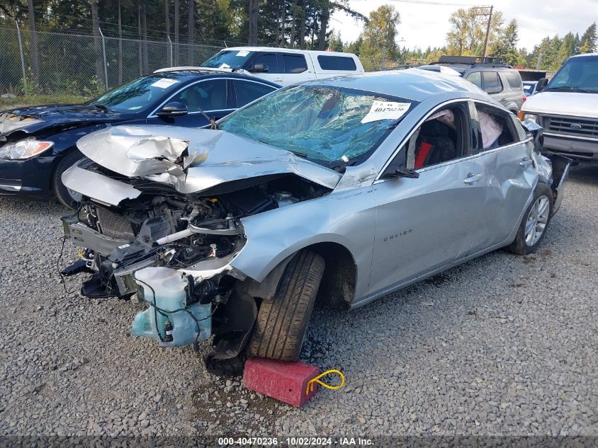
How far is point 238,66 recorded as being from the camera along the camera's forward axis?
11.0 meters

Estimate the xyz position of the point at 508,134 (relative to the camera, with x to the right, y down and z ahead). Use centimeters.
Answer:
(196, -84, 468)

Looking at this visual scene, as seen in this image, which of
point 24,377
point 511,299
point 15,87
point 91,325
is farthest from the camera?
point 15,87

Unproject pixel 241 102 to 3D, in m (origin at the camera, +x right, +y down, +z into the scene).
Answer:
(-0.84, -1.78, 7.33)

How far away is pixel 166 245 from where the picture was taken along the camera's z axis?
284 centimetres

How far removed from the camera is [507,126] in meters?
4.70

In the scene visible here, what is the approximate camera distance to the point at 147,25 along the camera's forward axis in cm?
3238

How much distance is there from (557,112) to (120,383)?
8.37 m

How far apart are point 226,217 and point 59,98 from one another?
15401 mm

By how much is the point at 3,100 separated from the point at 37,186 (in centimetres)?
1129

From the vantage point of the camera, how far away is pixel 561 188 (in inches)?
221

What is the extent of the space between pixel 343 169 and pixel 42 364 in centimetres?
223

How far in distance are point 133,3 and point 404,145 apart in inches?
1085

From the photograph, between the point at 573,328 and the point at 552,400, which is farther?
the point at 573,328

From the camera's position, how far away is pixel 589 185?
875 cm

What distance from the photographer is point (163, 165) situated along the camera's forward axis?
9.40 ft

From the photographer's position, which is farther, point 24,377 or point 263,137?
point 263,137

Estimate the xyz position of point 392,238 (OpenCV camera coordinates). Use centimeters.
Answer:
(63, 10, 337)

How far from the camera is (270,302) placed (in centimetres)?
283

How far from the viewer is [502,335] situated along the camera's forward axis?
3642mm

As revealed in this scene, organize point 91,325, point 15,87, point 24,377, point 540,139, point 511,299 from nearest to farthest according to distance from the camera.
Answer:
point 24,377
point 91,325
point 511,299
point 540,139
point 15,87

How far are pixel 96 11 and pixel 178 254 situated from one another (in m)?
20.6
